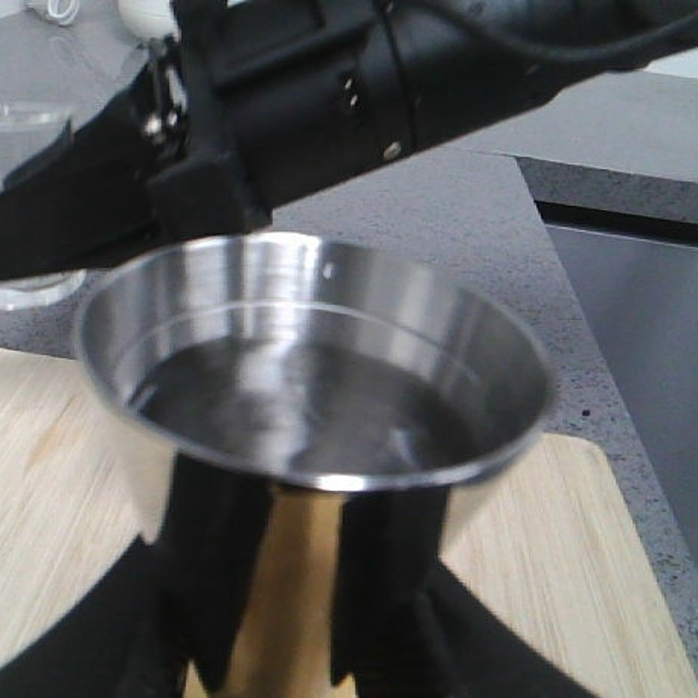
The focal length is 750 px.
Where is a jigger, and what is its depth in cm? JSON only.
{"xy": [302, 389], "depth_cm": 9.7}
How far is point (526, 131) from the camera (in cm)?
78.7
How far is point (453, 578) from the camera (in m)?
0.088
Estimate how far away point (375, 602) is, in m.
0.077
